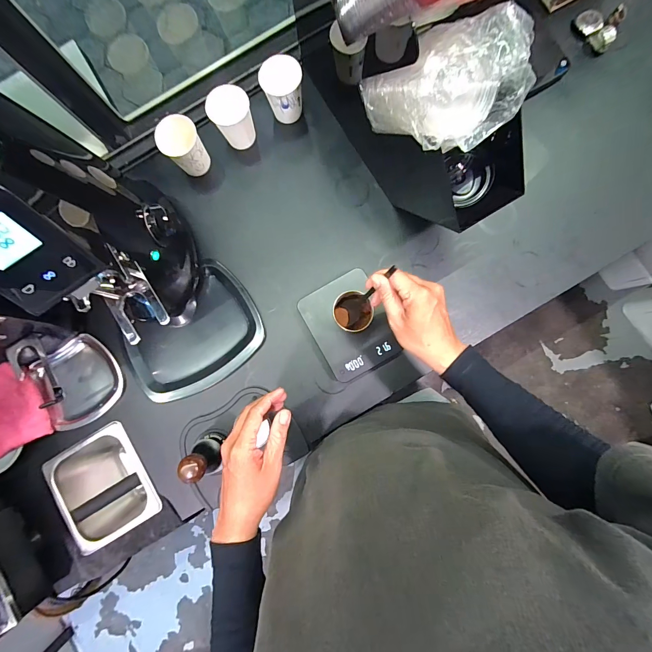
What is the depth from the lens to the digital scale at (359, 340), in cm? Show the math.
Edges: (327, 283), (373, 368)
Actual size across the line of sight: about 16.2 cm
Size in pixels = sqrt((373 - 327)^2 + (368 - 283)^2) = 97 px
Focal length: about 320 px
Distance from the camera = focal length * actual size / size in pixels = 320 * 16.2 / 97 = 53.4 cm
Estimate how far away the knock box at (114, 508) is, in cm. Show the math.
Edges: (77, 443), (125, 534)
Actual size across the line of sight: about 19.9 cm
Size in pixels = sqrt((125 - 77)^2 + (534 - 443)^2) = 103 px
Distance from the camera = focal length * actual size / size in pixels = 320 * 19.9 / 103 = 61.8 cm
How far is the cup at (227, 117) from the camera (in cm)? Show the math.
Edges: (211, 90), (254, 143)
Actual size across the line of sight: about 11.8 cm
Size in pixels = sqrt((254 - 211)^2 + (143 - 90)^2) = 68 px
Distance from the camera = focal length * actual size / size in pixels = 320 * 11.8 / 68 = 55.5 cm
